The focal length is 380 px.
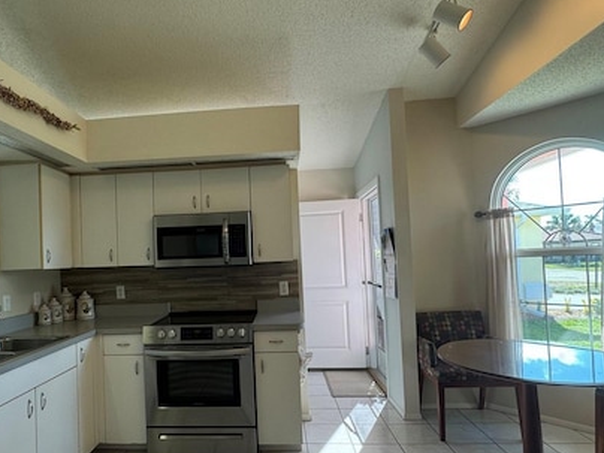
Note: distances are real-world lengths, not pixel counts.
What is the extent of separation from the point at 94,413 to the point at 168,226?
1396 mm

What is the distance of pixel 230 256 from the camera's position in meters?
2.78

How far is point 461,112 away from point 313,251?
1.99m

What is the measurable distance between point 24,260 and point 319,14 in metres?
2.42

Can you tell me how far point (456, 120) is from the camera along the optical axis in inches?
140

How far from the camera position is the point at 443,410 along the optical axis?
272cm

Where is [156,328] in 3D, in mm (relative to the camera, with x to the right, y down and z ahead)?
(-988, 687, 2359)

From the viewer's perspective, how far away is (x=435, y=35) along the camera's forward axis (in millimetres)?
2701

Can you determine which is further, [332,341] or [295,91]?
[332,341]

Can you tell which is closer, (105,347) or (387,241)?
(105,347)

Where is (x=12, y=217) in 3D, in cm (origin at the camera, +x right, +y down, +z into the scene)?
(-200, -6, 233)

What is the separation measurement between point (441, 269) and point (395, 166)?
3.29ft

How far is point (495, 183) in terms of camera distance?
135 inches

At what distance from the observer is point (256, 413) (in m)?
2.41

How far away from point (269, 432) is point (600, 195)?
2895mm

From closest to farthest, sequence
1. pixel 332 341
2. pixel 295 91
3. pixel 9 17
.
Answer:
pixel 9 17 → pixel 295 91 → pixel 332 341

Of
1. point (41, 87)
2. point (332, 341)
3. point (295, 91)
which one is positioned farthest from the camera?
point (332, 341)

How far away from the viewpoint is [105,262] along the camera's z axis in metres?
2.74

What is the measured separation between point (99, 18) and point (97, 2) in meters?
0.12

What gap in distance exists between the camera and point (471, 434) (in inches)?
112

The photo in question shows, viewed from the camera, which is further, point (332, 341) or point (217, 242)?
point (332, 341)

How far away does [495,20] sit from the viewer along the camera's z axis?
2703 millimetres

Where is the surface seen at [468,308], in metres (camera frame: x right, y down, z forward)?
(1.38, 0.73, 3.44)
